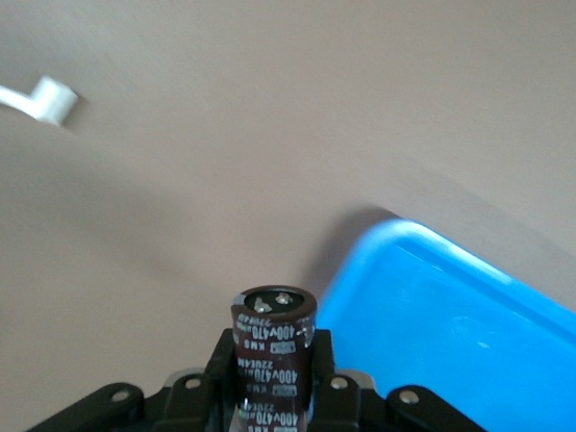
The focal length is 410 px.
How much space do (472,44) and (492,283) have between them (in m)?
0.18

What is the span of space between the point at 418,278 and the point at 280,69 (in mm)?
191

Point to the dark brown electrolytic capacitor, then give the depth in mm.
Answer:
[273,362], 130 mm

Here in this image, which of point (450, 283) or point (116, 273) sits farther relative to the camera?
point (450, 283)

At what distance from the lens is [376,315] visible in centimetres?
32.0

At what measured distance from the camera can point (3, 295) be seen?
29.6 cm

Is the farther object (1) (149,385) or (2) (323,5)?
(1) (149,385)

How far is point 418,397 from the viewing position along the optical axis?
10.7 centimetres

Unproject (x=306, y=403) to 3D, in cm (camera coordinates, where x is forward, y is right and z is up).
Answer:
(13.8, 0.6, -6.4)

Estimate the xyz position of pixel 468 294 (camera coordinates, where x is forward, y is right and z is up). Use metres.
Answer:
(0.325, 0.148, -0.064)

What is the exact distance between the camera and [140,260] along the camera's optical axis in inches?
11.85

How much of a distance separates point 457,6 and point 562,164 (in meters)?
0.15

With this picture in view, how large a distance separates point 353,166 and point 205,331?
0.561ft

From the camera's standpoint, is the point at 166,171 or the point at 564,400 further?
the point at 564,400

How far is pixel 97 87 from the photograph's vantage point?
0.28 metres

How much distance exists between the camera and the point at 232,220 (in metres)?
0.30

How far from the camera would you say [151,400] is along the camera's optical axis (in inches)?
4.69

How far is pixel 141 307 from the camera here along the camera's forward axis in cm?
30.7
